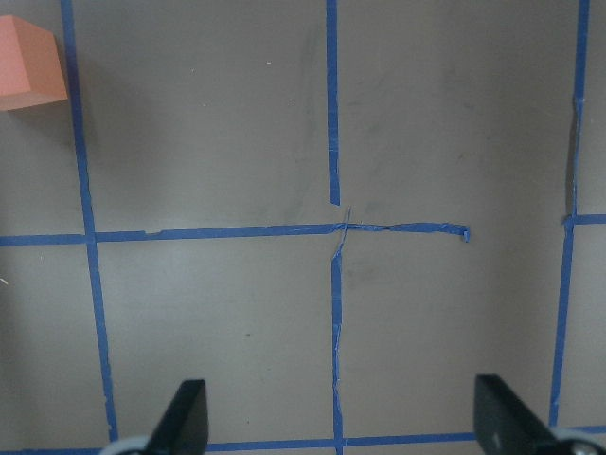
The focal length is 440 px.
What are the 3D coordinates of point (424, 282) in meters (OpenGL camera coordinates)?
(0.124, -0.055, -0.451)

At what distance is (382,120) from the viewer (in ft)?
1.384

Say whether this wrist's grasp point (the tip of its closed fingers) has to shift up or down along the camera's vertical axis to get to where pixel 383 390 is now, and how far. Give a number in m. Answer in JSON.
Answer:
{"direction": "down", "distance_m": 0.114}

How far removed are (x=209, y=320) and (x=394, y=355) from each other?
197 millimetres

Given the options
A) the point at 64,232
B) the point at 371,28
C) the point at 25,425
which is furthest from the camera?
the point at 25,425

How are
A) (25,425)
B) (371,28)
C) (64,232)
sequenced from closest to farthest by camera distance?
(371,28) → (64,232) → (25,425)

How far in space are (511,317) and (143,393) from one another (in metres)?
0.396

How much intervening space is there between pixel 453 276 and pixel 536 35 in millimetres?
242

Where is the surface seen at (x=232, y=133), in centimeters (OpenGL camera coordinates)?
(-6.9, 9.2, -42.1)

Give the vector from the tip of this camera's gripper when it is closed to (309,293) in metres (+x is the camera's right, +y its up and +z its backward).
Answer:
(-0.007, -0.008, -0.290)

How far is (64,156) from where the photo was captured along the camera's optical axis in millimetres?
422

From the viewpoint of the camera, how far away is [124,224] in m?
0.434

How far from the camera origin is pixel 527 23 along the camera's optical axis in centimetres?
40.8

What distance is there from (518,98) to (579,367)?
293mm

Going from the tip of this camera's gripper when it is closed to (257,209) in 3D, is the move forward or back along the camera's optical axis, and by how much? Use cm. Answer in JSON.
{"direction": "forward", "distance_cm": 27.4}

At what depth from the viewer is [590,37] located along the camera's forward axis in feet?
1.348

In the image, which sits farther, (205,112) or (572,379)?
(572,379)

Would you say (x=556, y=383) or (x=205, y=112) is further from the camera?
(x=556, y=383)

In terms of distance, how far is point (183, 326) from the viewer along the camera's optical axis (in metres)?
0.454

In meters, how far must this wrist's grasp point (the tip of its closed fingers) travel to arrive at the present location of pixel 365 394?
0.337

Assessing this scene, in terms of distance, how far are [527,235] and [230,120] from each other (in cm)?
31.7

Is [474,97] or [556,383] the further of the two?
[556,383]

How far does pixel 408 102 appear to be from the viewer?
41.9 centimetres

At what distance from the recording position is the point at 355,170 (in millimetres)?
430

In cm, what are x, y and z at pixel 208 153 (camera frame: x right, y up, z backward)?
(-9.2, 7.3, -42.4)

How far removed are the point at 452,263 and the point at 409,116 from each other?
154 millimetres

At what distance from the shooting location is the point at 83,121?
0.417 metres
